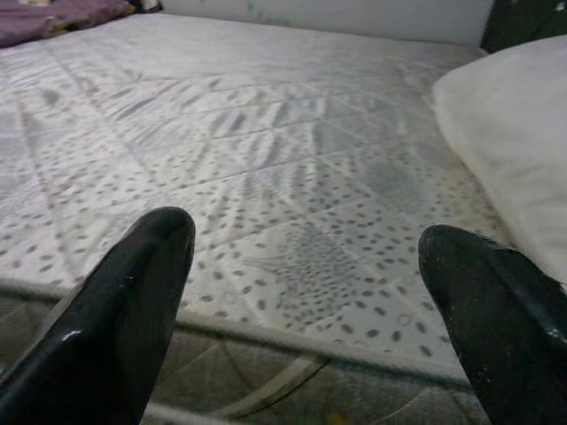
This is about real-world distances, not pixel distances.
- Euclidean point column 229, row 314–point column 14, row 60: 0.787 meters
- Euclidean point column 15, row 23–point column 406, row 336: 1.137 meters
- Euclidean point column 283, row 68–point column 330, row 106: 0.253 meters
- point column 406, row 336 vs point column 15, row 23 nearer: point column 406, row 336
- more remote of point column 330, row 106 and point column 229, row 314: point column 330, row 106
